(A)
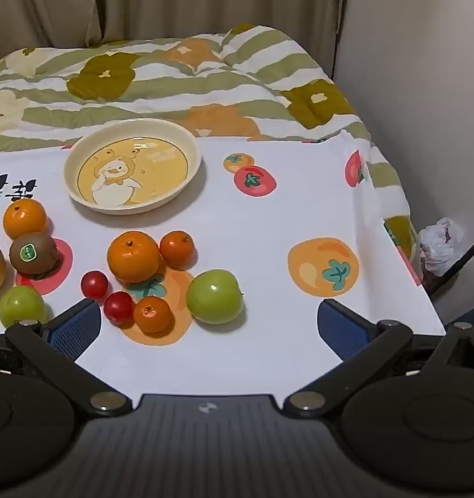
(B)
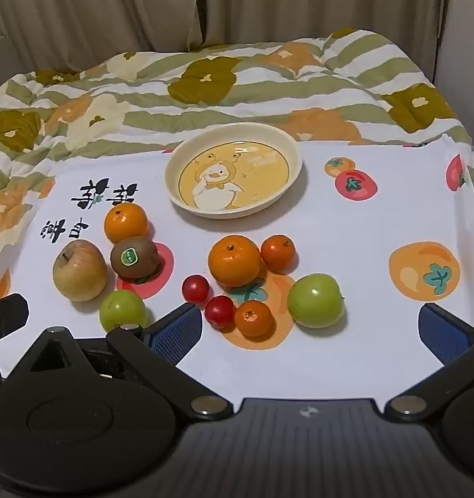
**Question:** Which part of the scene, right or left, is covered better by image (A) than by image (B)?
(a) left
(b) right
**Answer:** (b) right

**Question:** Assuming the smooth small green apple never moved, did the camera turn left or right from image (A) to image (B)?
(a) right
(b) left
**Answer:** (b) left

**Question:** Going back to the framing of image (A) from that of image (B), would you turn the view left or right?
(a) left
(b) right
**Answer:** (b) right

